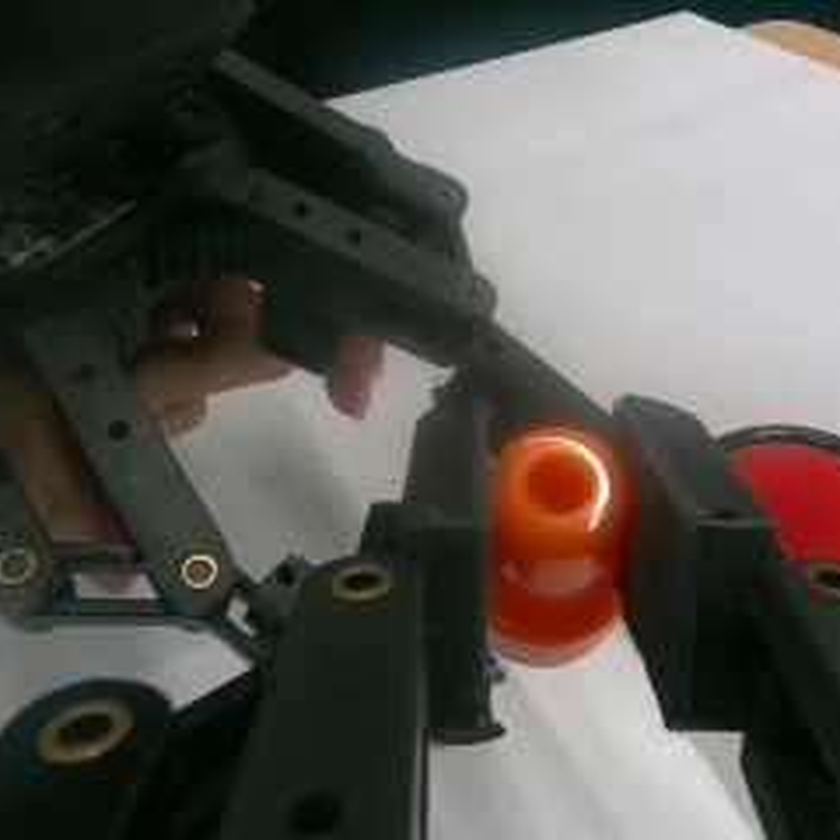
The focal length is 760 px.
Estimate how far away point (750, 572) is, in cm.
7.5
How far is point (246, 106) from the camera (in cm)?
14.0
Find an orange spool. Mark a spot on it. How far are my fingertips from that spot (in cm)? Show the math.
Where the fingertips would meet: pixel (545, 463), depth ~ 11.2 cm
Orange spool: pixel (561, 498), depth ~ 9.5 cm
Forward = object depth - fingertip depth = 9.5 - 11.2 = -1.7 cm
Right of the fingertips ~ 0.1 cm
Down from the fingertips ~ 0.3 cm
Straight-line distance = sqrt(forward**2 + right**2 + down**2) = sqrt((-1.7)**2 + 0.1**2 + 0.3**2) = 1.7 cm
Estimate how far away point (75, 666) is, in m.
0.202
